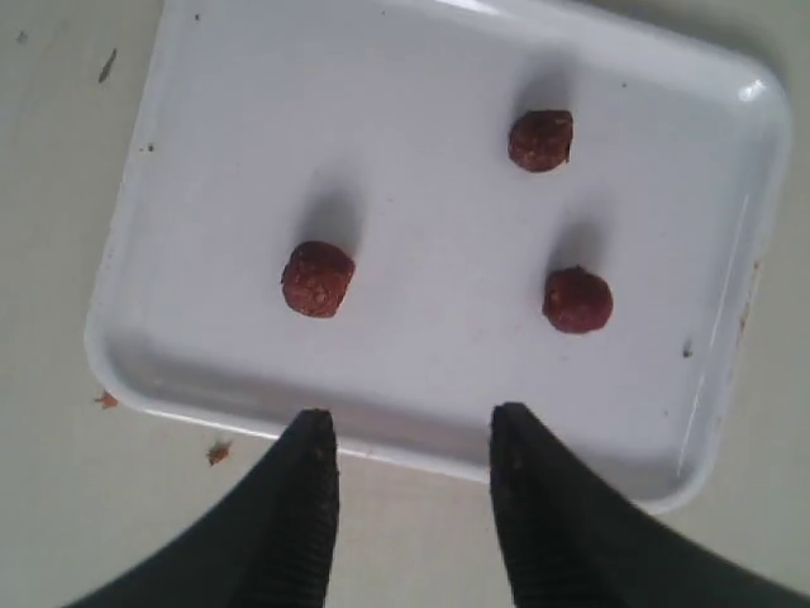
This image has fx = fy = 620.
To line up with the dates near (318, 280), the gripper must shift left.
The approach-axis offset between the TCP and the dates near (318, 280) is 4.5 in.
